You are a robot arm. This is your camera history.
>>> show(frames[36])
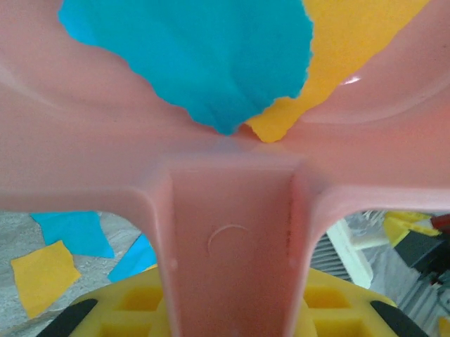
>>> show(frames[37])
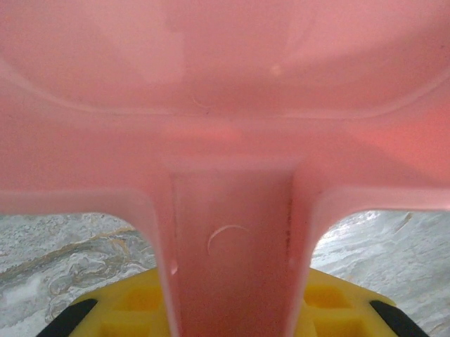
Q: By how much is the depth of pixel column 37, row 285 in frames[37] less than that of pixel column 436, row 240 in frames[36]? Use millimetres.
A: 109
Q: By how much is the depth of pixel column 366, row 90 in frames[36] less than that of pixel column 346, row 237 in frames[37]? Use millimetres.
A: 200
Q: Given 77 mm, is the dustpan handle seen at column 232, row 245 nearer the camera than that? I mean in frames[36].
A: yes
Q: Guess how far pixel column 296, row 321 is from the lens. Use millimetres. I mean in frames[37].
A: 57
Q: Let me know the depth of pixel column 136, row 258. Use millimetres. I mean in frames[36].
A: 376
